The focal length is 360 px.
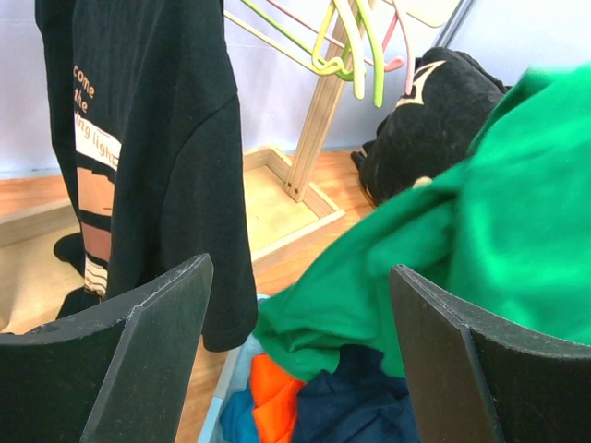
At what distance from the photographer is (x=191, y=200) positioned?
221mm

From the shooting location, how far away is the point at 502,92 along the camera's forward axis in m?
0.677

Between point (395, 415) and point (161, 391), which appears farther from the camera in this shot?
point (395, 415)

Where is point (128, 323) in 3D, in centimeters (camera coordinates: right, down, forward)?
(-3.9, 2.2, 8.1)

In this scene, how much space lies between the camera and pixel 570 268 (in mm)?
149

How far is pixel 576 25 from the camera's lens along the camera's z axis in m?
0.659

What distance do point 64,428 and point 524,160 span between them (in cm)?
19.0

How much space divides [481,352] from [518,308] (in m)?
0.099

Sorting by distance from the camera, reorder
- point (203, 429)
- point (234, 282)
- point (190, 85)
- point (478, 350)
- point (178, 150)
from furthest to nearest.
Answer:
point (203, 429)
point (234, 282)
point (178, 150)
point (190, 85)
point (478, 350)

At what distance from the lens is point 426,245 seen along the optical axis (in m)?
0.207

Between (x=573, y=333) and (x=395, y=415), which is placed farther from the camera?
(x=395, y=415)

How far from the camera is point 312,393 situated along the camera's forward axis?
374mm

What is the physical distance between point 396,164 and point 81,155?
1.793 ft

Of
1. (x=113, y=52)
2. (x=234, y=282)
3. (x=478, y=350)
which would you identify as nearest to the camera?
(x=478, y=350)

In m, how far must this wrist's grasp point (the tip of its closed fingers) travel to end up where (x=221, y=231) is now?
0.089

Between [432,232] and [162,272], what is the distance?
0.669ft

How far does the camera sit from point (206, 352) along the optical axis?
0.500m

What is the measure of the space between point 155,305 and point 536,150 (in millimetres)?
171

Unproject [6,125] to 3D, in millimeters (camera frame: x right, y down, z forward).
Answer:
(-461, -156, 558)

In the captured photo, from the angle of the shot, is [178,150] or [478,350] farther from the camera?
[178,150]

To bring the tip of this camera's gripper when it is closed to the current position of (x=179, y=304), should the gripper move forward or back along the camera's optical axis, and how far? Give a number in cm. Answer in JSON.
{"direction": "back", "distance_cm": 3.6}

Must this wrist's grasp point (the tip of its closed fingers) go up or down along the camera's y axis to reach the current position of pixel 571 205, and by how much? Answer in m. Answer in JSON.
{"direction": "up", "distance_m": 0.027}

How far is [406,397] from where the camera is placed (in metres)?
0.349

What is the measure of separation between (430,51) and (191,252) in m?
0.724

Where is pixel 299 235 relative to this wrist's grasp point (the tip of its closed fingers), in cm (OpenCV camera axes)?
(-0.2, 0.1, 48.4)

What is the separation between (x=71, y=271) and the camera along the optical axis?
513 millimetres

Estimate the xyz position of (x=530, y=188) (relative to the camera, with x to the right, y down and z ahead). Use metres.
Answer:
(0.102, -0.016, 0.158)
